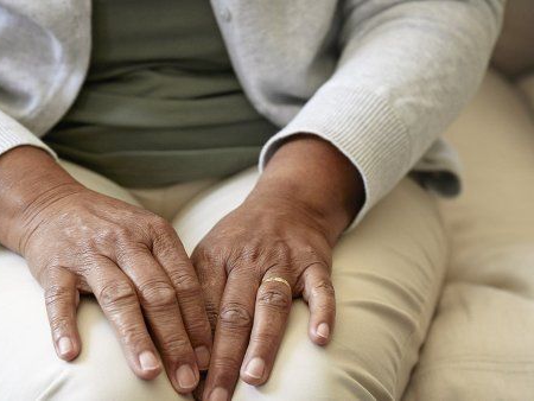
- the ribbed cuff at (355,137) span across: 3.7in
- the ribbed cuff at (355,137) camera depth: 39.1in
